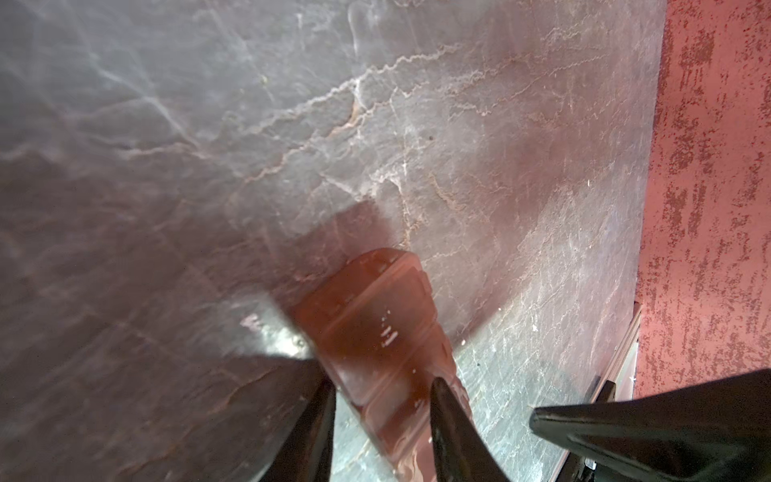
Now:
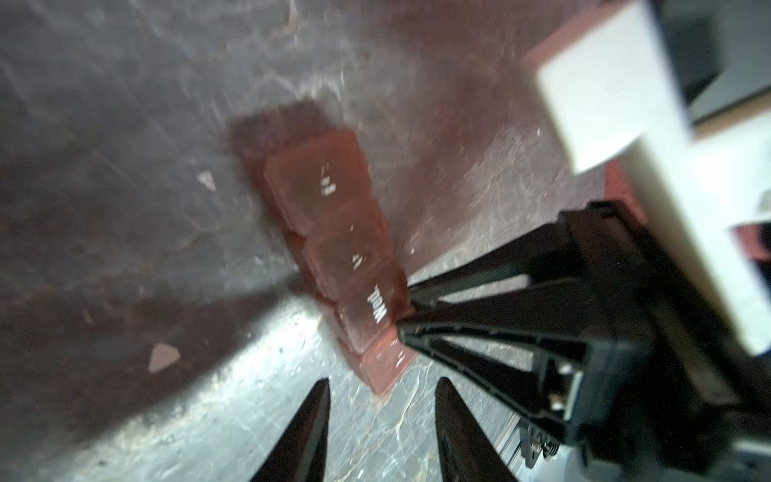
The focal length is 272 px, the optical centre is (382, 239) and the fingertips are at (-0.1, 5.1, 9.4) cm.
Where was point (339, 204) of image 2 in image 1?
[401, 355]
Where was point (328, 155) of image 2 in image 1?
[389, 299]
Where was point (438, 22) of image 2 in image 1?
[504, 85]
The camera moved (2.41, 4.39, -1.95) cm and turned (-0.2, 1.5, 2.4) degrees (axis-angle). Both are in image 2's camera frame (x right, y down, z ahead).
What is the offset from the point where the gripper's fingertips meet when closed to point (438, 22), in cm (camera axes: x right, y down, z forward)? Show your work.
Same point in image 1: (504, 85)
Lens distortion: small, but non-square pixels can throw off triangulation
Estimated depth ≈ 16.7 cm
Right of the camera ≈ 3.4 cm
Down from the camera ≈ -12.5 cm
From the fingertips = (right, down, depth) - fingertips = (3.4, -12.5, 16.7) - (-0.1, 5.1, 9.4) = (3.5, -17.6, 7.3) cm
Between the fingers? no
